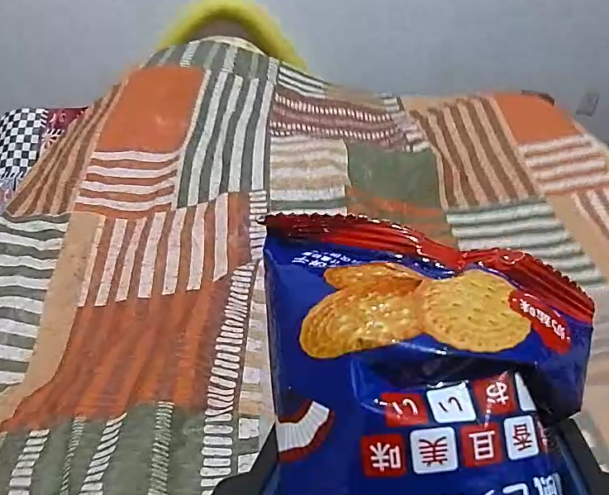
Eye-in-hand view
distance from camera to the blue snack bag seen at x=427, y=426? Answer in centimeters. Answer in JSON. Answer: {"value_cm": 8.0}
distance from camera to the surface at x=329, y=50? Answer in centimeters. Answer in JSON. Answer: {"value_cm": 144.1}
distance from camera to the surface at x=103, y=487? Answer in centimeters. Answer in JSON. Answer: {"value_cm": 22.3}
distance from camera to the surface at x=362, y=229? Answer in centimeters. Answer in JSON. Answer: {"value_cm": 11.5}
distance from camera to the surface at x=517, y=127? Answer in centimeters. Answer in JSON. Answer: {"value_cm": 62.0}
